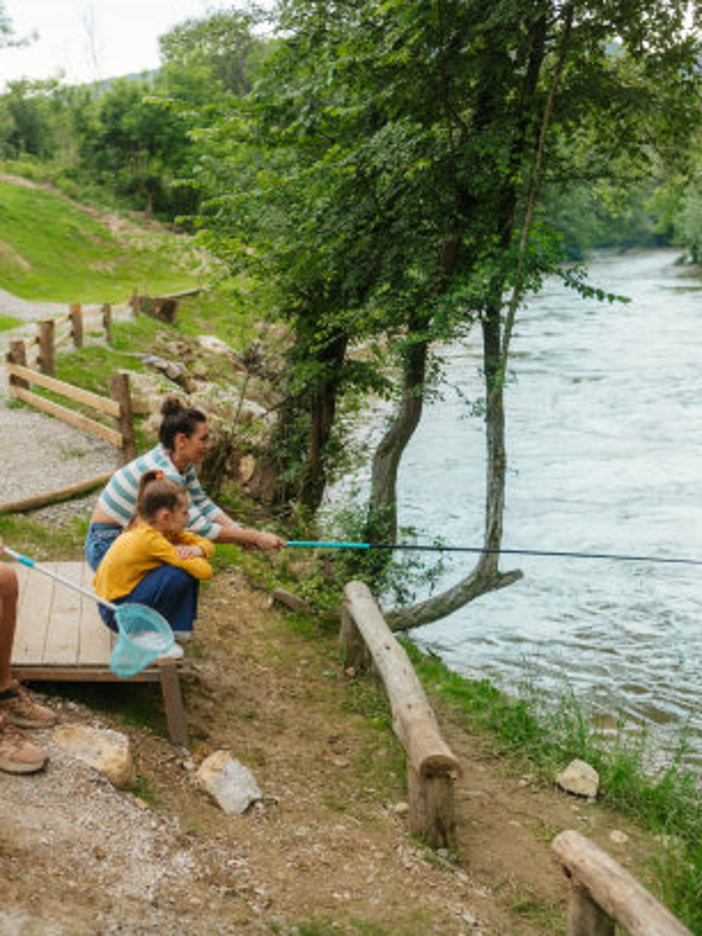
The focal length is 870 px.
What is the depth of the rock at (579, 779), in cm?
500.8
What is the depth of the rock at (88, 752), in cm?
379.5
